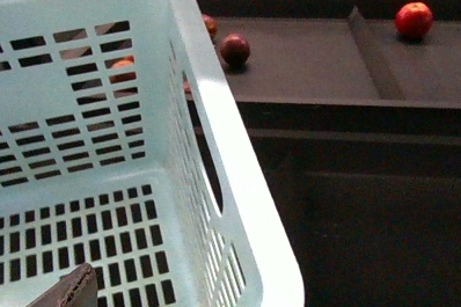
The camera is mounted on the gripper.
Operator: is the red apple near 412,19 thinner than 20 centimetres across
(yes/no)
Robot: Yes.
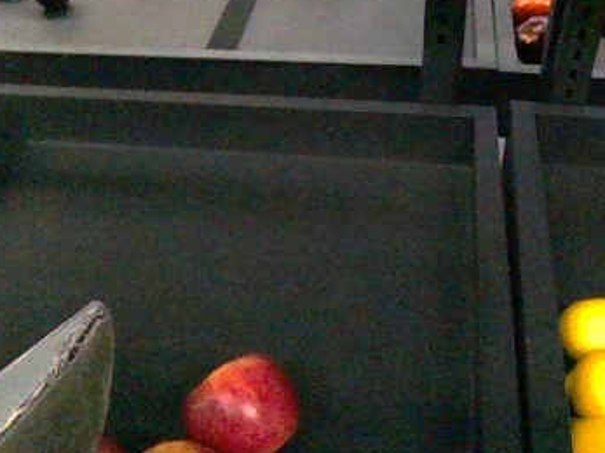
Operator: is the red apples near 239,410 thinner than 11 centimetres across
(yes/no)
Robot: Yes.
